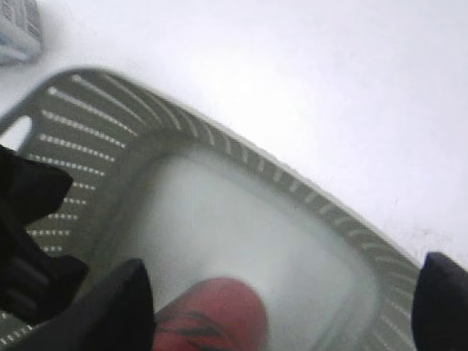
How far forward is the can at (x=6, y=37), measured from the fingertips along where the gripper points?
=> Roughly 20.1 centimetres
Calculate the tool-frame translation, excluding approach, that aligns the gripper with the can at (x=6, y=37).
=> Left by 15.7 centimetres, up by 3.9 centimetres
